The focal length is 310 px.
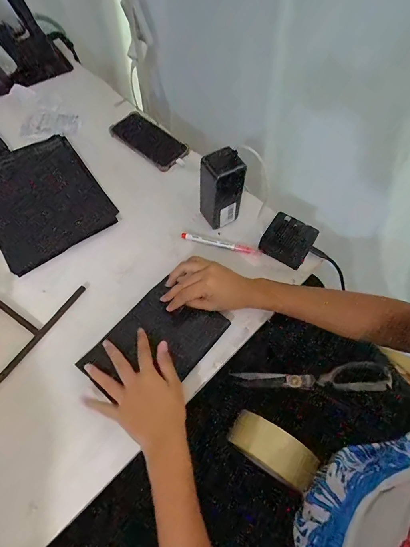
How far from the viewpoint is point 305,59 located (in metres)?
0.539

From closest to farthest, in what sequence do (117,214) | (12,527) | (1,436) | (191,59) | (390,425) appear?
(12,527), (1,436), (390,425), (117,214), (191,59)

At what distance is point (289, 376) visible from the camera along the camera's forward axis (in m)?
0.501

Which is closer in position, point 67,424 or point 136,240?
point 67,424

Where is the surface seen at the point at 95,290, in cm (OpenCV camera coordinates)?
(-17.2, 2.7, 48.5)

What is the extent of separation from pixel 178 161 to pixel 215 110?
418 millimetres

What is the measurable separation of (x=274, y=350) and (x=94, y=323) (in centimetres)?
29.6

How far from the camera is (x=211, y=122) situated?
975 mm

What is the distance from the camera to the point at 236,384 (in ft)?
1.736

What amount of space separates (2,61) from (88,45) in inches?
13.41

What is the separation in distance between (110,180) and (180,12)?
1.643ft

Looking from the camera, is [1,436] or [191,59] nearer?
[1,436]

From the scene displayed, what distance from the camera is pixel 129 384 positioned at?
0.383 meters

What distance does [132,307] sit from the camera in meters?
0.471

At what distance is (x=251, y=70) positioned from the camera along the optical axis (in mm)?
713

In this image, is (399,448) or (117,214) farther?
(117,214)

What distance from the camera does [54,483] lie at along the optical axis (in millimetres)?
376

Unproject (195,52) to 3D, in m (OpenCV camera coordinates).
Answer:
(-0.025, -0.582, 0.813)

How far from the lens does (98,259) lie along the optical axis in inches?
20.38

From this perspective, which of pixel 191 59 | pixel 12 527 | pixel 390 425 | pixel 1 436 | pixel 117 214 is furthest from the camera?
pixel 191 59

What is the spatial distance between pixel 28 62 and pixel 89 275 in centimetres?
56.0

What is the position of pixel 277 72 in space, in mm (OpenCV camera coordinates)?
(151, -420, 647)

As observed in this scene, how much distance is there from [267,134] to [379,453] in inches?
29.84
